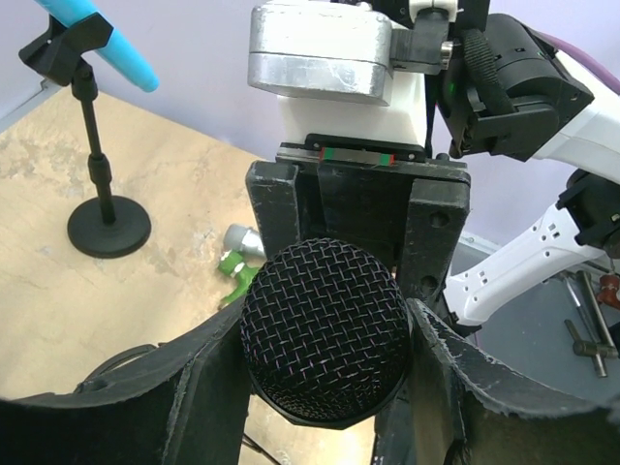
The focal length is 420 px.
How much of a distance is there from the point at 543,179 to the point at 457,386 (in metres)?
0.77

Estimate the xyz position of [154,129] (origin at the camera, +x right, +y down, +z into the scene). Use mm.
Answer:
(-287, -192, 810)

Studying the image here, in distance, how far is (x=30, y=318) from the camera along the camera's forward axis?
22.13 inches

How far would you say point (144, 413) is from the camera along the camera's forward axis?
6.7cm

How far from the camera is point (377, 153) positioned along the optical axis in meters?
0.17

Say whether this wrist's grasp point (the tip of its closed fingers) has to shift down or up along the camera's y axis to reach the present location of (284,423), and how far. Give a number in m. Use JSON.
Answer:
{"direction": "down", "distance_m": 0.229}

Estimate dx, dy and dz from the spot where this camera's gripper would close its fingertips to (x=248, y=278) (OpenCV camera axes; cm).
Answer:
(-10.0, 4.5, 50.2)

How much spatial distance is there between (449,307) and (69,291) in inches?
20.25

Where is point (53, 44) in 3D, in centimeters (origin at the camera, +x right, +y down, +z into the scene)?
(-23.5, -17.4, 41.0)

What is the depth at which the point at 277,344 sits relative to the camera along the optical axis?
11.1 cm

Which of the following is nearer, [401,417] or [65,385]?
[65,385]

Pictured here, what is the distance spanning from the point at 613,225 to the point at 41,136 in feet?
2.75

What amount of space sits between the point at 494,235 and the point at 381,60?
31.76 inches

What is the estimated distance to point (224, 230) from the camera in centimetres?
71.5

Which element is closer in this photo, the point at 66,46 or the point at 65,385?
the point at 66,46

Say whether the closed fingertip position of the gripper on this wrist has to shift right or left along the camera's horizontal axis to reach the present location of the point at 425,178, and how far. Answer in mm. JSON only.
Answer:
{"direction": "right", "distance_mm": 37}

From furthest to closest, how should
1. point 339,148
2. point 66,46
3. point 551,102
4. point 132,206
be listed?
point 132,206
point 66,46
point 551,102
point 339,148

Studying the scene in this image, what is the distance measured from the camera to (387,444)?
1.859ft

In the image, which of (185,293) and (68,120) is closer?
(185,293)

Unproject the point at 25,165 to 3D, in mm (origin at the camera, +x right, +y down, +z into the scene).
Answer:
(-440, -104, 694)

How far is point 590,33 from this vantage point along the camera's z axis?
22.46 inches

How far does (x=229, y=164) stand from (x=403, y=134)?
67.4 cm

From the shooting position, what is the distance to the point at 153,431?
70 millimetres

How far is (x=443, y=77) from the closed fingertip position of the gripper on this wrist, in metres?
0.17

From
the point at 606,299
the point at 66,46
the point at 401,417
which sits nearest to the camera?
the point at 66,46

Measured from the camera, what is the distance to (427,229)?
160 millimetres

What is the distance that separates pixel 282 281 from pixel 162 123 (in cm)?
78.7
